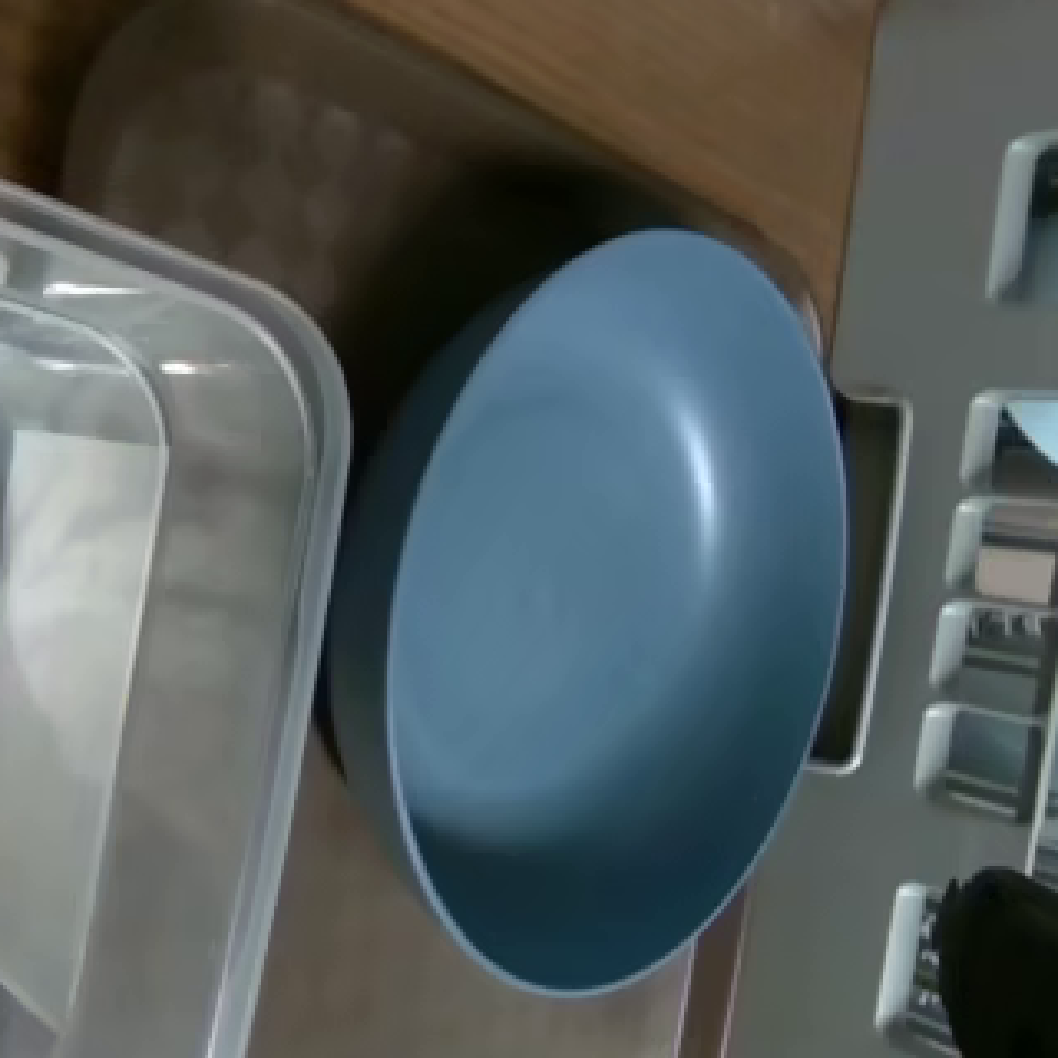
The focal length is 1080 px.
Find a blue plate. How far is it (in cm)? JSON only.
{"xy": [590, 603], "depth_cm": 33.8}
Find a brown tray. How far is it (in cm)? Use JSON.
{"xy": [289, 147], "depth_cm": 24.3}
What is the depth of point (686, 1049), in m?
0.42
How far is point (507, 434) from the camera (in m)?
0.30
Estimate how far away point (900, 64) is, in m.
0.40
